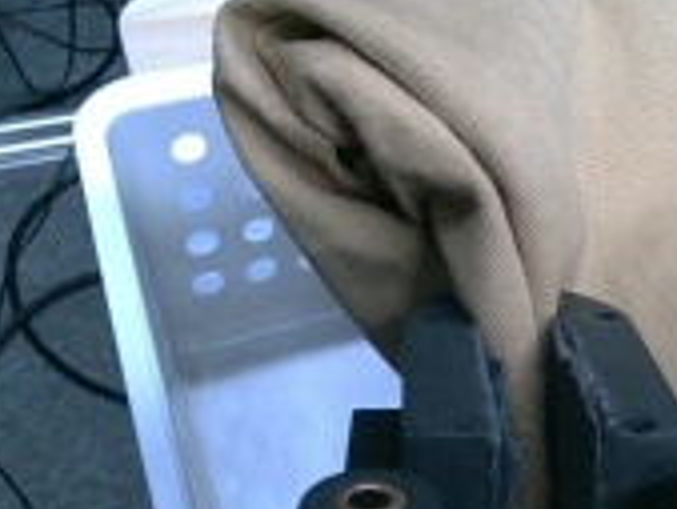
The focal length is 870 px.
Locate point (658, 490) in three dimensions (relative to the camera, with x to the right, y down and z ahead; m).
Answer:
(0.028, 0.020, 0.072)

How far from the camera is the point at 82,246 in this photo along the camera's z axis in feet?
3.811

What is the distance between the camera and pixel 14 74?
135.2 centimetres

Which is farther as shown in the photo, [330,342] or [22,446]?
[22,446]

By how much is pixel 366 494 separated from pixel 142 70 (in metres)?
0.316

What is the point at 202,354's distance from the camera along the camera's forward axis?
24.8cm

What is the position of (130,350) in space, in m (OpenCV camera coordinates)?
(-0.036, 0.017, 0.157)

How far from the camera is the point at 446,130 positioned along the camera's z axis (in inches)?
3.78

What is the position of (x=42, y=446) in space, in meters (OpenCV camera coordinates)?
(-0.324, 0.213, 0.986)

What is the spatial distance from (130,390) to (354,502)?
0.293ft

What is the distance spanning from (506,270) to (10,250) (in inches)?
44.96

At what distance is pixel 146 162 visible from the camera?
205mm

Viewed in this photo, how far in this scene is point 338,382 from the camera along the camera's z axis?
0.249m

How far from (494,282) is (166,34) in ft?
1.026

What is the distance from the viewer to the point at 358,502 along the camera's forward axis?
0.230ft

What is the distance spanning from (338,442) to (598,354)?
0.159 meters

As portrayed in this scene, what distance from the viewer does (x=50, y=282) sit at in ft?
3.687

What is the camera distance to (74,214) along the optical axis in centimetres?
119.6

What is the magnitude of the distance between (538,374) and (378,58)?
4.0 centimetres
